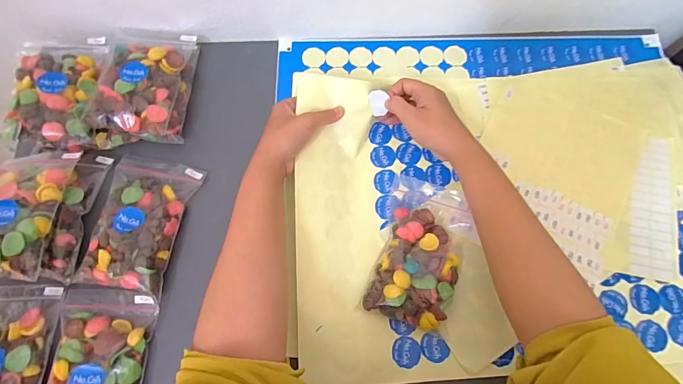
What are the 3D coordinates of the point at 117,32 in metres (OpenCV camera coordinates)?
(-0.281, -0.200, 0.458)

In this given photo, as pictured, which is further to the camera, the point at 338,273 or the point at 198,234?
the point at 198,234

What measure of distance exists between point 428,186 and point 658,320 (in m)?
0.259

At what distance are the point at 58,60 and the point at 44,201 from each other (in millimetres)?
179

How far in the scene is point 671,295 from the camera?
0.374 metres

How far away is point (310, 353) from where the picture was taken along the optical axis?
34.8 cm

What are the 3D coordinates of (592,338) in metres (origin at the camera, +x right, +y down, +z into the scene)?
(0.177, 0.103, 0.260)

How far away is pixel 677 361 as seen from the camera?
356mm

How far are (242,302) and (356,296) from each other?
0.124 metres

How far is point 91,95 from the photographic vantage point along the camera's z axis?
0.408 metres

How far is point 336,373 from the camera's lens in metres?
0.346

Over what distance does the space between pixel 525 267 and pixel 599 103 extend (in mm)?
263

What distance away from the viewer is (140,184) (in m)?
0.411

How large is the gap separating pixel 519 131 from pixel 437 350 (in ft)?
0.855

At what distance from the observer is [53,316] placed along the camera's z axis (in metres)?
0.374

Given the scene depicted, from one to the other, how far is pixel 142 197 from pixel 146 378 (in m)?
0.183

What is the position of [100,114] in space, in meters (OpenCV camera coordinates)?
(-0.260, -0.084, 0.395)

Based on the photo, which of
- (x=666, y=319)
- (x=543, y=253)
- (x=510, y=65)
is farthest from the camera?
(x=510, y=65)

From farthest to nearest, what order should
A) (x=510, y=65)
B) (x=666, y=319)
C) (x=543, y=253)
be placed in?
(x=510, y=65) → (x=666, y=319) → (x=543, y=253)

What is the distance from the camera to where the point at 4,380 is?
0.347 m

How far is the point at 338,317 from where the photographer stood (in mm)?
362

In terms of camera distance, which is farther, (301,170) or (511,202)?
(301,170)

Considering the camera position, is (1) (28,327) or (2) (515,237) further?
(1) (28,327)
